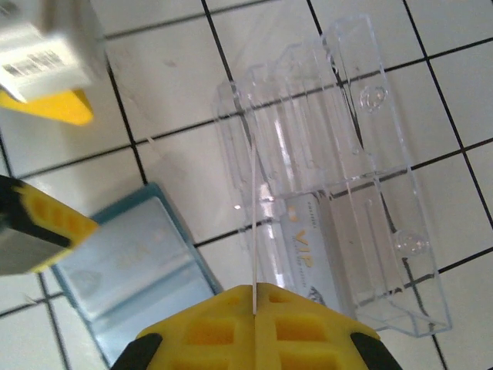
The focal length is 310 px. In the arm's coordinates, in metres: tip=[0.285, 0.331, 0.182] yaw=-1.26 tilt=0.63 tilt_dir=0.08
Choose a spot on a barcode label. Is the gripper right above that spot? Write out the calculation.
Barcode label: at (38, 61)
Where the gripper would land: (219, 257)
Offset right in the image ~ -0.079 m
Offset up in the image ~ 0.090 m
Image right, in the arm's axes = (cos(yaw), sin(yaw)) = (cos(-1.26), sin(-1.26)) = (0.306, -0.952)
Image up, in the arm's axes = (-sin(yaw), cos(yaw)) = (0.952, 0.306)
Move = offset right * image right + offset up * image up = -0.079 * (0.306, -0.952) + 0.090 * (0.952, 0.306) = (0.062, 0.103) m
Goal = tip + move = (0.285, 0.331) + (0.062, 0.103) = (0.347, 0.434) m
Length of the move = sqrt(0.062**2 + 0.103**2) = 0.120 m
Lined up (within 0.02 m)? 0.120 >= 0.02, so no
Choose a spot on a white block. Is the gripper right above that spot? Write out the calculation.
White block: at (310, 248)
Where the gripper would land: (219, 257)
Offset right in the image ~ 0.059 m
Offset up in the image ~ 0.009 m
Image right, in the arm's axes = (cos(yaw), sin(yaw)) = (cos(-1.26), sin(-1.26)) = (0.306, -0.952)
Image up, in the arm's axes = (-sin(yaw), cos(yaw)) = (0.952, 0.306)
Move = offset right * image right + offset up * image up = 0.059 * (0.306, -0.952) + 0.009 * (0.952, 0.306) = (0.027, -0.053) m
Goal = tip + move = (0.285, 0.331) + (0.027, -0.053) = (0.312, 0.278) m
Length of the move = sqrt(0.027**2 + (-0.053)**2) = 0.059 m
Lined up (within 0.02 m)? 0.059 >= 0.02, so no
